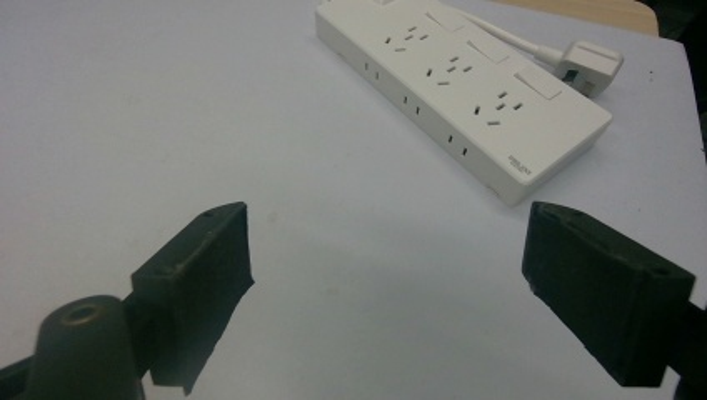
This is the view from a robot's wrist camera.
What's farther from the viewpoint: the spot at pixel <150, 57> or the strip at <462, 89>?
the spot at pixel <150, 57>
